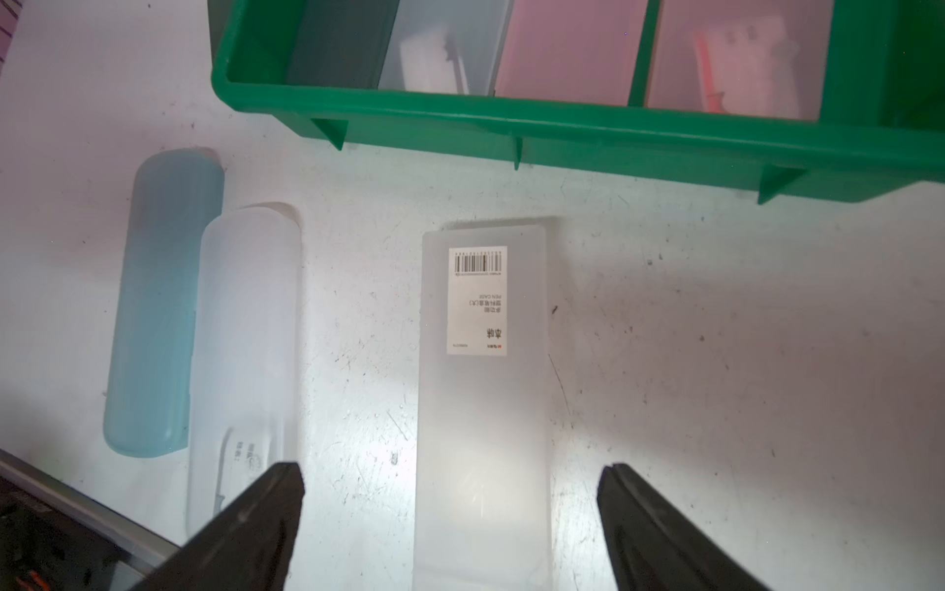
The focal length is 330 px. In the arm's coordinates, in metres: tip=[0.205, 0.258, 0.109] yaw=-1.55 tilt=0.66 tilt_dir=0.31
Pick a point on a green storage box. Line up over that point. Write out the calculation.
Green storage box: at (562, 123)
Spot straight below the gripper: (496, 424)
Gap right in the picture ~ 0.035 m
Gap up in the picture ~ 0.129 m
Picture right, in the arm's axes = (cos(yaw), sin(yaw)) = (cos(-1.55), sin(-1.55)) = (0.021, -1.000)
Picture up, in the arm's axes = (-sin(yaw), cos(yaw)) = (1.000, 0.021)
Move = gap right * picture right + gap up * picture up = 0.035 * (0.021, -1.000) + 0.129 * (1.000, 0.021) = (0.130, -0.032) m
Goal = tip + move = (0.205, 0.258) + (0.130, -0.032) = (0.335, 0.226) m
Length of the move = sqrt(0.130**2 + (-0.032)**2) = 0.134 m
Lined up before moving (within 0.02 m)? 0.134 >= 0.02, so no
